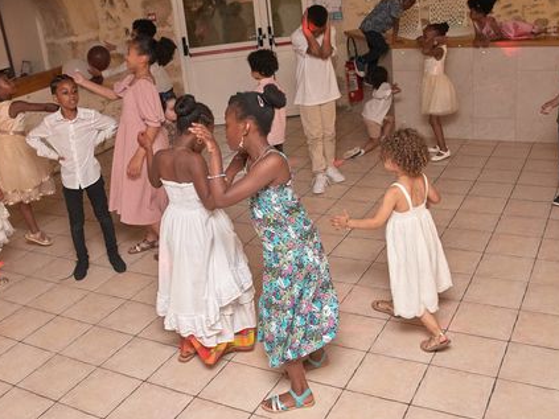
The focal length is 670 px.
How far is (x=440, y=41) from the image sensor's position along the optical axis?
629 centimetres

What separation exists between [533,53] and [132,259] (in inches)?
161

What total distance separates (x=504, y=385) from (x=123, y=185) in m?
2.77

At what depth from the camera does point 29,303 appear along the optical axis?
452 cm

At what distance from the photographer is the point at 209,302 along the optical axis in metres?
3.43

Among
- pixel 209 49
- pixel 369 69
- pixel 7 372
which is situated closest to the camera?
pixel 7 372

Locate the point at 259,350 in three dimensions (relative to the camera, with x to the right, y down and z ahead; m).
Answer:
(-0.11, 0.79, 3.77)

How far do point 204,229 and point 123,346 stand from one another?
1036 millimetres

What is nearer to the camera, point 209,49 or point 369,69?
point 369,69

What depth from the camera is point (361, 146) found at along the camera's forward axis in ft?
23.0

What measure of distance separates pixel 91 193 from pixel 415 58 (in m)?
3.71

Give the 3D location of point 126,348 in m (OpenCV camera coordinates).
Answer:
(-0.90, 0.81, 3.90)

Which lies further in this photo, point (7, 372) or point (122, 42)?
point (122, 42)

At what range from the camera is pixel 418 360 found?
3549mm

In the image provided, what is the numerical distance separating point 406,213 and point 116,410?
1781 mm

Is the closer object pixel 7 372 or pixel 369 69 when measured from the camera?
pixel 7 372

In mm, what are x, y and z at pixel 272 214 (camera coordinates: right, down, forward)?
(-31, 24, 3030)

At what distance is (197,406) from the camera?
3.35 m

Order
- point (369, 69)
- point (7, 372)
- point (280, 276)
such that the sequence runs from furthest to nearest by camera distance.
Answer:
point (369, 69)
point (7, 372)
point (280, 276)

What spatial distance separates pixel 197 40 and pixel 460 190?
13.2ft

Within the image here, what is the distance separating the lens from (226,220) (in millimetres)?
3547

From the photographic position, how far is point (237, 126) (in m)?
2.94

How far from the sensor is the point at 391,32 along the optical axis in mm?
7383
